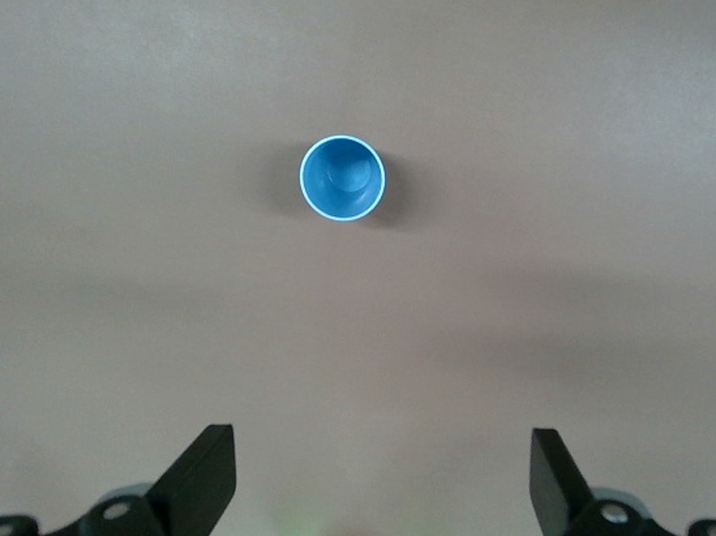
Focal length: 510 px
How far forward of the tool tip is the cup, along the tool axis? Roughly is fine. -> Approximately 42 cm
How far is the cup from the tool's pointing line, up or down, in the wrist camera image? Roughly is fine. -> 11 cm up
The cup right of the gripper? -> Nope
